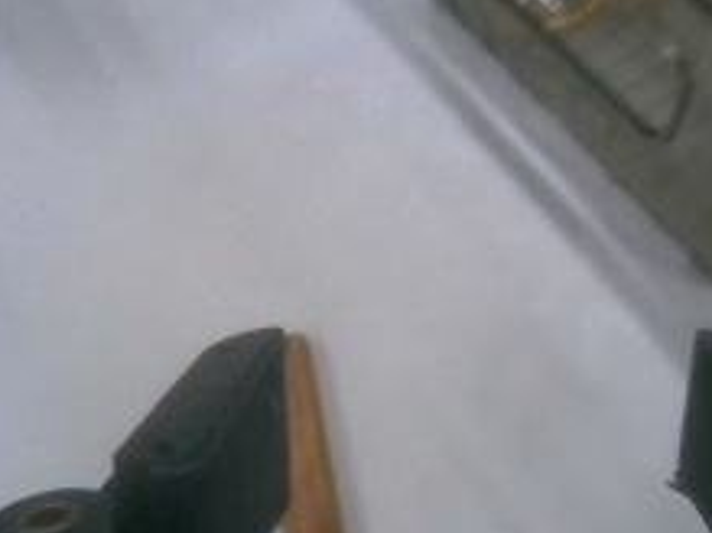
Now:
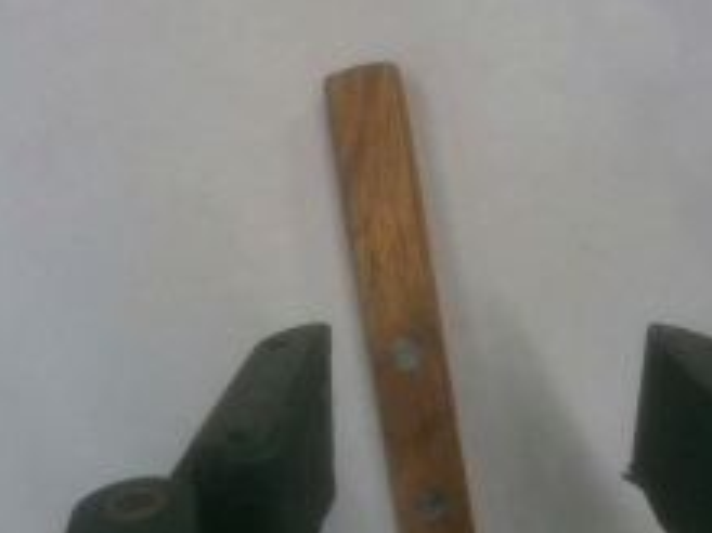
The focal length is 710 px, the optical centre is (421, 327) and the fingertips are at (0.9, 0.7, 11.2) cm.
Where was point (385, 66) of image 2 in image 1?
[295, 335]
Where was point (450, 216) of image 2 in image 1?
[350, 444]
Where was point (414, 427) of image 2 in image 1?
out of view
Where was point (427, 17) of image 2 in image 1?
[328, 292]
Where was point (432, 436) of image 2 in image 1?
out of view
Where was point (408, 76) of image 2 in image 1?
[313, 338]
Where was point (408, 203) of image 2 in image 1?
[312, 441]
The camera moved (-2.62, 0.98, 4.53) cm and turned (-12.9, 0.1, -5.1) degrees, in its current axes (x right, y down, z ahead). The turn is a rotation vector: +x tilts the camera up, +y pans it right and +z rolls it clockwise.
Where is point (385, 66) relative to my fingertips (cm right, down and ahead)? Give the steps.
Match in image 1: (295, 335)
Lens distortion: small
Corrected for the turn = (295, 335) rotated by (12.9, -0.1, 5.1) degrees = (298, 161)
Shift in y = 161 - 66 = 95 px
Pixels from centre = 161 - 327 = -166 px
Depth = (focal length × move down - pixels from centre × move ahead) / shift = (710 × 0.98 - (-166) × 4.53) / 95 = (695.8 - (-751.98)) / 95 = 1447.78 / 95 = 15.2 cm
Right of the camera = (x - centre x) × depth / focal length = (385 - 421) × 15.2 / 710 = -0.8 cm
Down from the camera = (y - centre y) × depth / focal length = (66 - 327) × 15.2 / 710 = -5.6 cm
Offset = (right, down, depth) - fingertips = (-0.8, -5.6, 15.2) - (0.9, 0.7, 11.2) = (-1.7, -6.3, 4.0) cm
Between the fingers? no
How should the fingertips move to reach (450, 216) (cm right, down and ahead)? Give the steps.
Match in image 1: (350, 444)
Lens distortion: small
Corrected for the turn = (350, 444) rotated by (12.9, -0.1, 5.1) degrees = (347, 277)
Shift in x = 347 - 450 = -103 px
Pixels from centre = 347 - 421 = -74 px
Depth = (focal length × move right - pixels from centre × move ahead) / shift = (710 × (-2.62) - (-74) × 4.53) / (-103) = (-1860.2 - (-335.22)) / (-103) = -1524.98 / (-103) = 14.8 cm
Right of the camera = (x - centre x) × depth / focal length = (450 - 421) × 14.8 / 710 = 0.6 cm
Down from the camera = (y - centre y) × depth / focal length = (216 - 327) × 14.8 / 710 = -2.3 cm
Offset = (right, down, depth) - fingertips = (0.6, -2.3, 14.8) - (0.9, 0.7, 11.2) = (-0.3, -3.0, 3.6) cm
Between the fingers? no
